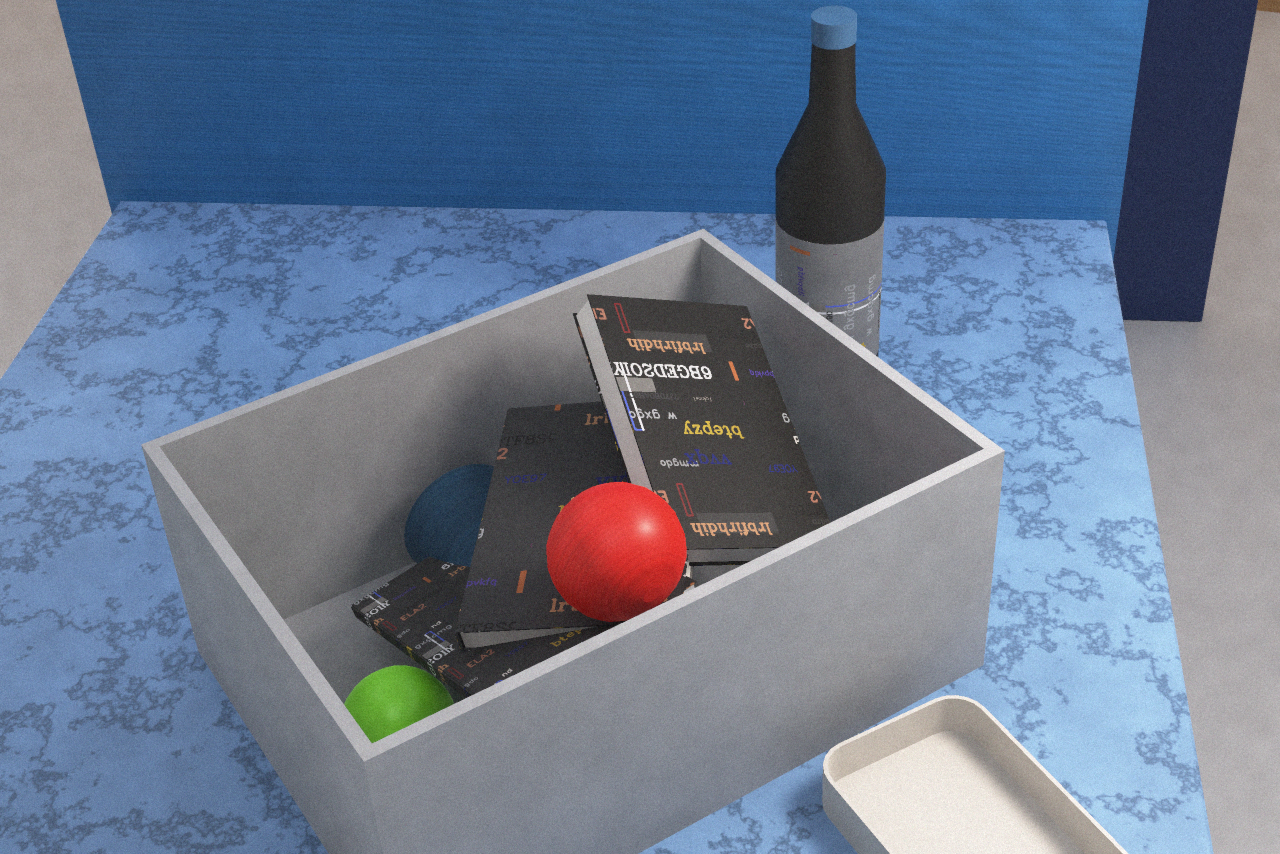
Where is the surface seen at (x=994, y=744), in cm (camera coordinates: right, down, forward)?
(20.6, 18.5, 103.7)

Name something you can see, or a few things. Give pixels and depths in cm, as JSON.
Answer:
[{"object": "book", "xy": [701, 423], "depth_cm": 106.8}]

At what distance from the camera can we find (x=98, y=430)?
4.408 feet

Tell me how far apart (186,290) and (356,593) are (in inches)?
16.92

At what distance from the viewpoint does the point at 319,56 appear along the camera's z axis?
59.23 inches

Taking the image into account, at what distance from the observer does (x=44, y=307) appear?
3012 mm

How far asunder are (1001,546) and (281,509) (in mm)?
474

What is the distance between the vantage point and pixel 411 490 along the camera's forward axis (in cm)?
117.0

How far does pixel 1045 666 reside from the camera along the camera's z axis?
1103mm

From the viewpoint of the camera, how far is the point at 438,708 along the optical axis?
1022 mm

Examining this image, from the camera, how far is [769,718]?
1.008 metres

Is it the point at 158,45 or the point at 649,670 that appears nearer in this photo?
the point at 649,670

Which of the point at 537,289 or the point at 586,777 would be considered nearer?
the point at 586,777

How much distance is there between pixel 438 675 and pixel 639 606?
0.137 m

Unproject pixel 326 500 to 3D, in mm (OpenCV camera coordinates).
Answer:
(-200, 47, 1134)

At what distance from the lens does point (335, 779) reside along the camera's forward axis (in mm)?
916

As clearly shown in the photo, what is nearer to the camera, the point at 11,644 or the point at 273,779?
the point at 273,779

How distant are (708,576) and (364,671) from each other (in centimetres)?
23.3
